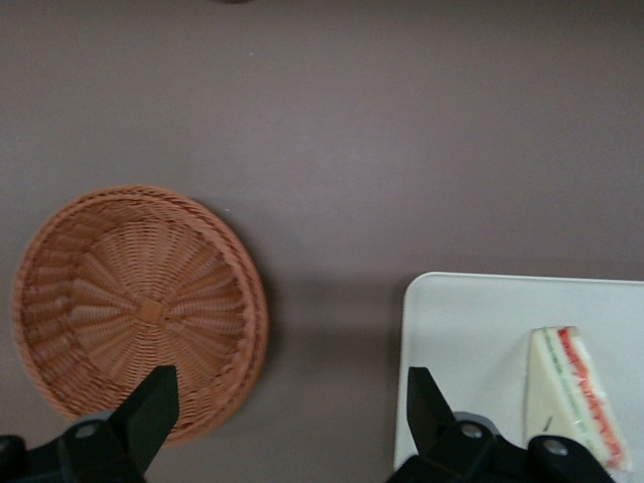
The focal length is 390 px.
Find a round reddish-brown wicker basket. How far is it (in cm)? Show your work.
Position in the image: (135, 281)
Opposite edges: (16, 279), (267, 341)
Span in pixels = √((267 − 16)² + (341 − 279)²) = 259 px
Real span ≈ 28.7 cm
Distance = focal length × real span / span in pixels = 390 × 28.7 / 259 = 43.2 cm
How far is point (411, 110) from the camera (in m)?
0.440
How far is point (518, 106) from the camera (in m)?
0.432
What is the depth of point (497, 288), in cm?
44.6
